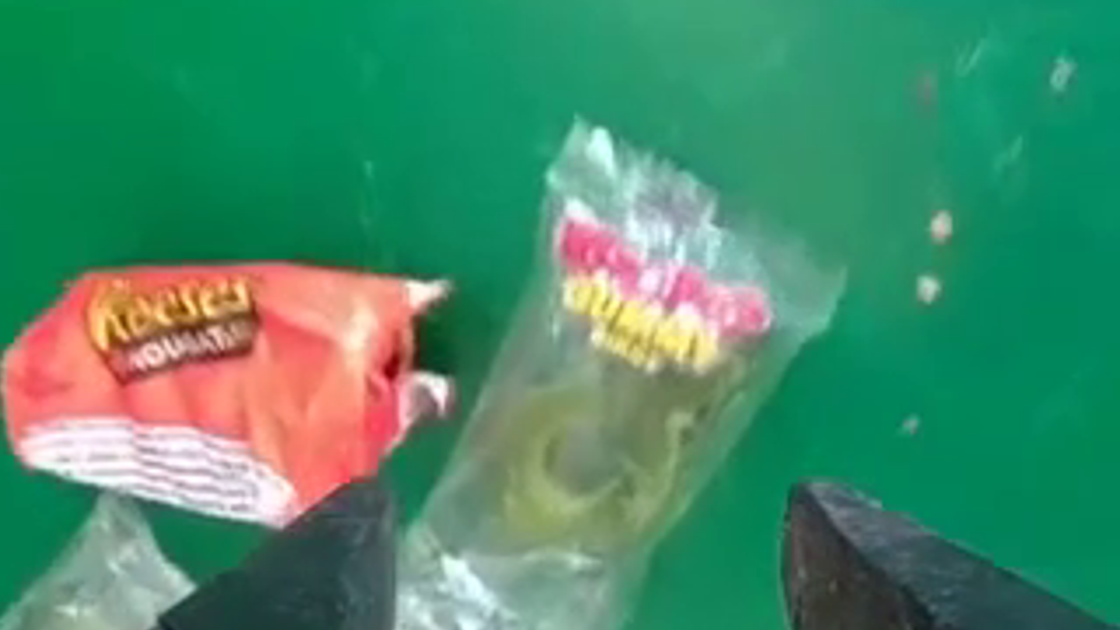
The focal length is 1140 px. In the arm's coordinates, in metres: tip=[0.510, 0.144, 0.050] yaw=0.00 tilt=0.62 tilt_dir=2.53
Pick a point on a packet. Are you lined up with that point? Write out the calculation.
Packet: pixel (677, 306)
Where the gripper would land, going straight down: (759, 494)
Gap right in the image ≈ -0.008 m
Gap up in the image ≈ 0.024 m
Image right, in the arm's axes = (cos(yaw), sin(yaw)) = (cos(0.00), sin(0.00)) = (1.000, 0.000)
Image up, in the arm's axes = (-sin(yaw), cos(yaw)) = (0.000, 1.000)
Move = gap right × image right + gap up × image up = -0.008 × (1.000, 0.000) + 0.024 × (0.000, 1.000) = (-0.008, 0.024) m
New position = tip + move = (0.510, 0.144) + (-0.008, 0.024) = (0.502, 0.168) m
Distance to move = √((-0.008)² + 0.024²) = 0.025 m
Lined up (within 0.02 m)? 0.025 ≥ 0.02, so no
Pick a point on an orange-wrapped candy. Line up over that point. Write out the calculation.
Orange-wrapped candy: pixel (211, 390)
Where the gripper would land, going straight down: (759, 494)
Gap right in the image ≈ -0.073 m
Gap up in the image ≈ 0.012 m
Image right, in the arm's axes = (cos(yaw), sin(yaw)) = (cos(0.00), sin(0.00)) = (1.000, 0.000)
Image up, in the arm's axes = (-sin(yaw), cos(yaw)) = (0.000, 1.000)
Move = gap right × image right + gap up × image up = -0.073 × (1.000, 0.000) + 0.012 × (0.000, 1.000) = (-0.073, 0.012) m
New position = tip + move = (0.510, 0.144) + (-0.073, 0.012) = (0.437, 0.156) m
Distance to move = √((-0.073)² + 0.012²) = 0.074 m
Lined up to begin with (within 0.02 m)? 0.074 ≥ 0.02, so no
